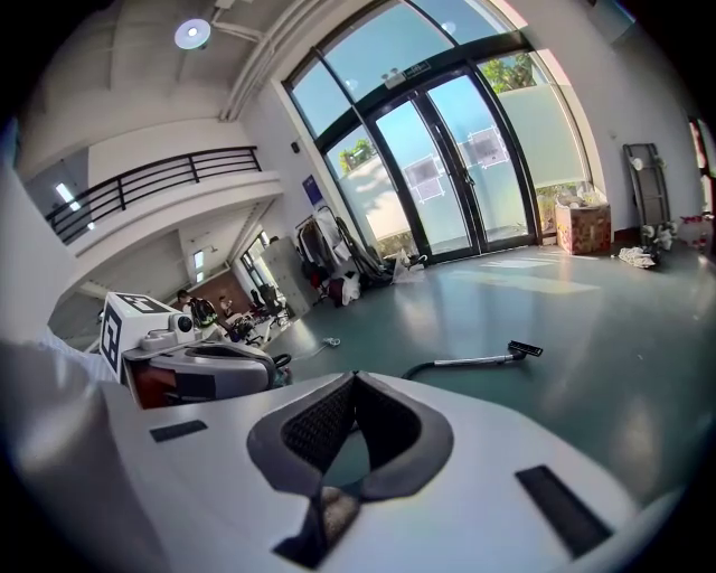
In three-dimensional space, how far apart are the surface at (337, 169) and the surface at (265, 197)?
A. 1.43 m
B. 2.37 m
A
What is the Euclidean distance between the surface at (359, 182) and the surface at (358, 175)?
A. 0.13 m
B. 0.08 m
A
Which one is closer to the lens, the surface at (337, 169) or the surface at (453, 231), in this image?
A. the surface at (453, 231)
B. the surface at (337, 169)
A
